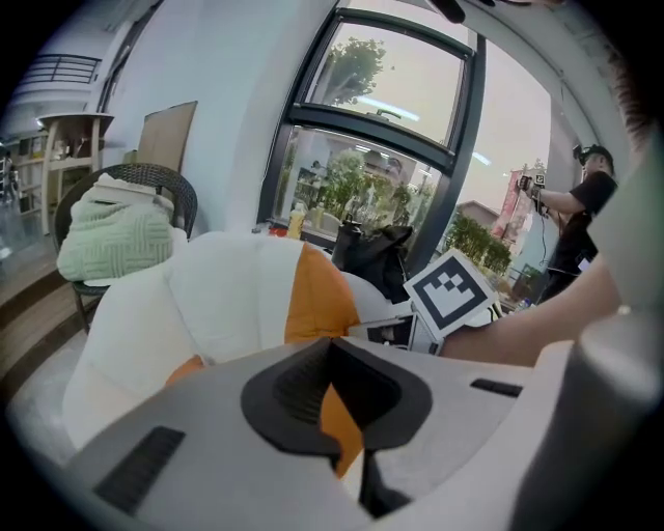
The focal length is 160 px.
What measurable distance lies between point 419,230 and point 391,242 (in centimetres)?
40.3

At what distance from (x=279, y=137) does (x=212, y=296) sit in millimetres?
802

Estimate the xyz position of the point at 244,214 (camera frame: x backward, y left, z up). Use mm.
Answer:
(-687, 414, 224)

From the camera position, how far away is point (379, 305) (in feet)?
1.484

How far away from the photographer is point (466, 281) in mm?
112

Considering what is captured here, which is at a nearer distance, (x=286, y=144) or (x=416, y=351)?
(x=416, y=351)

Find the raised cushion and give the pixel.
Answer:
(321, 297)

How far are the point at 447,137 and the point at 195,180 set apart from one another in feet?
4.126

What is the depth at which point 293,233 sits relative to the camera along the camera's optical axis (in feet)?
2.188

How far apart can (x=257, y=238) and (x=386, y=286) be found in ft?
1.399

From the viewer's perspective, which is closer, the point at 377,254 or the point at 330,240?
the point at 377,254

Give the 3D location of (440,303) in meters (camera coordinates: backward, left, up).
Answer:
(-0.122, -0.099, -0.039)

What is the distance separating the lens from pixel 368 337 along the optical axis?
18.7 centimetres

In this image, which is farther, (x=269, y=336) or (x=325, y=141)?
(x=325, y=141)

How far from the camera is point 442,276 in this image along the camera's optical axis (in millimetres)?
129

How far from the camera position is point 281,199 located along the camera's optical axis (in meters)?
0.915

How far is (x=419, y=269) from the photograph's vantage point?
79.8 centimetres

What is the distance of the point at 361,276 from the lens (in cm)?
53.1
